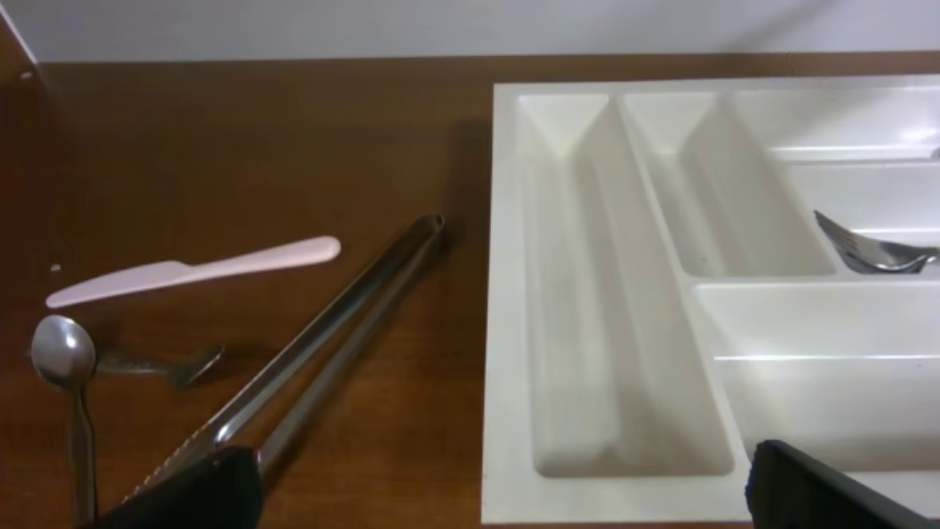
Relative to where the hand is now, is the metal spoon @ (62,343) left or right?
Easy: left.
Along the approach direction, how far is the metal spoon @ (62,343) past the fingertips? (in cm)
Approximately 15.6 centimeters.
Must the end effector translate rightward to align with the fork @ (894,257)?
yes
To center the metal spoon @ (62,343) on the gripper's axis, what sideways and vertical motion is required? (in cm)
Shift 23.2 centimeters left and 7.1 centimeters down.
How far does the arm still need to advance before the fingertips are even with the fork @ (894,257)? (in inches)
9.0 inches forward.
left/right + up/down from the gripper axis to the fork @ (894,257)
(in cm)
Shift 24.4 centimeters right and 5.3 centimeters down.
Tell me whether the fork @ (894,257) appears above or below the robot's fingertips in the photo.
In the photo, the fork @ (894,257) is above the robot's fingertips.
